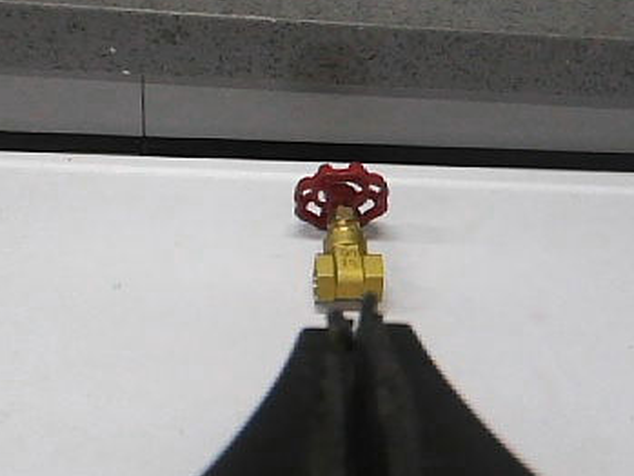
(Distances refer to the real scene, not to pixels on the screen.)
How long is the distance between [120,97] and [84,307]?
0.482ft

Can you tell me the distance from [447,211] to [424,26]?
11.0 centimetres

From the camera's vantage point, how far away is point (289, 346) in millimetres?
435

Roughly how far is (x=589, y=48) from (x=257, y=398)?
0.902 ft

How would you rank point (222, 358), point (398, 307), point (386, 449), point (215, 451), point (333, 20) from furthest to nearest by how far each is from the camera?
1. point (333, 20)
2. point (398, 307)
3. point (222, 358)
4. point (215, 451)
5. point (386, 449)

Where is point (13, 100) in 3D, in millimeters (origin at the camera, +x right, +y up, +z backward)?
(-179, 81, -532)

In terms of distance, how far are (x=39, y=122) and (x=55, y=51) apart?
61 millimetres

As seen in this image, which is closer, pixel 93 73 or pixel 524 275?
pixel 524 275

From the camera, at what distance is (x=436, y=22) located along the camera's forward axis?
0.501 meters

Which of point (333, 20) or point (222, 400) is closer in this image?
point (222, 400)

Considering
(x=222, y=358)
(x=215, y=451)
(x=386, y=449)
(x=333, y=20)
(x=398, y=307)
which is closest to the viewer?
(x=386, y=449)

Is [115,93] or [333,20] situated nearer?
[333,20]

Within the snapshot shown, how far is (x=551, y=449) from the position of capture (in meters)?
0.396

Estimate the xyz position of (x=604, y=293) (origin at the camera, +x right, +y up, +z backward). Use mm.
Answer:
(155, -30, -478)

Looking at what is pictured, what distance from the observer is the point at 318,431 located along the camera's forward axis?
0.093 metres

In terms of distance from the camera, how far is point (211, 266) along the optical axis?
0.475m

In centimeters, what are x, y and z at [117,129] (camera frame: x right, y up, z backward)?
(-12.2, 6.6, -54.9)

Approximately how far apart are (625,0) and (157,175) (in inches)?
12.23

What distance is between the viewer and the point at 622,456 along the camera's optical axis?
39.6cm

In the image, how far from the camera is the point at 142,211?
50.7cm

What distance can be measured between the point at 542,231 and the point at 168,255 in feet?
0.704

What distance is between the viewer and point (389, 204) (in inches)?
20.77

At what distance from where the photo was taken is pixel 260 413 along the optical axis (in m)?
0.097
